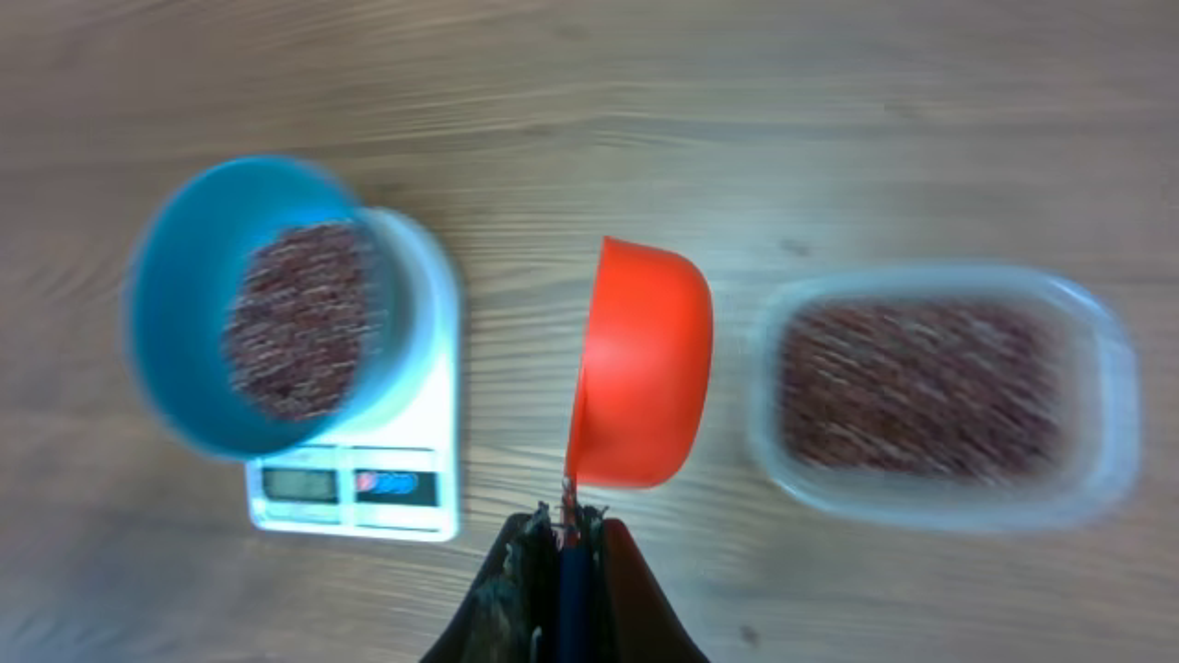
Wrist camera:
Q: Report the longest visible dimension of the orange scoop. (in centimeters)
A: About 5.3 cm.
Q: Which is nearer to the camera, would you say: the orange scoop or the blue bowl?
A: The orange scoop.
